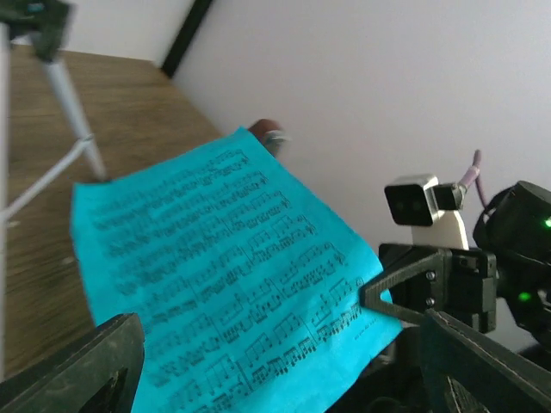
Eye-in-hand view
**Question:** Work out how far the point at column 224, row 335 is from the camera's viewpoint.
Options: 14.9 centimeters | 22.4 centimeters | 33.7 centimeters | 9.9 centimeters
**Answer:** 22.4 centimeters

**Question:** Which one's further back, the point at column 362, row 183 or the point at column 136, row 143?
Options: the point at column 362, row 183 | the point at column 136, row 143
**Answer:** the point at column 362, row 183

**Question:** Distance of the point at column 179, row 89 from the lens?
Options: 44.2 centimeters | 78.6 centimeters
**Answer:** 78.6 centimeters

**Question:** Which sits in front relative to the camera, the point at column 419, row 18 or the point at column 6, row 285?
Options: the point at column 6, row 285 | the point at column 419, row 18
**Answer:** the point at column 6, row 285

